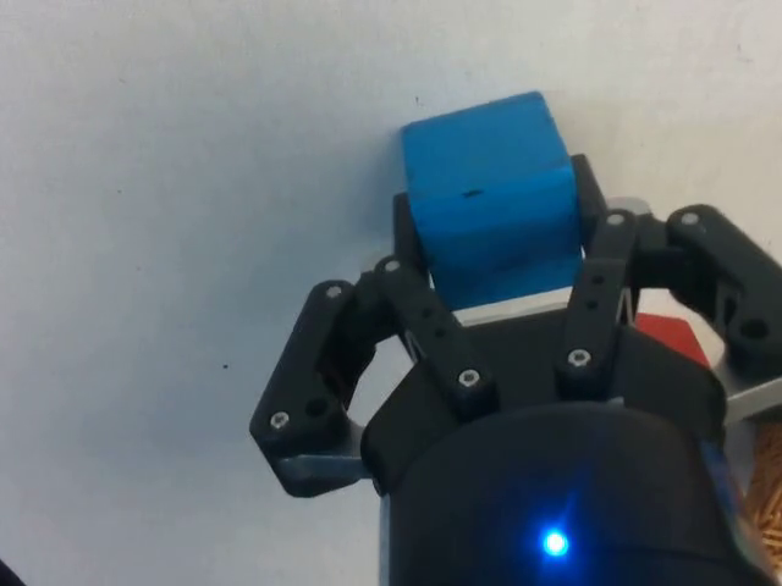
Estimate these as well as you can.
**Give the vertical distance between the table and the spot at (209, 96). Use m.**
approximately 0.000 m

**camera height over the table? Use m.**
approximately 0.237 m

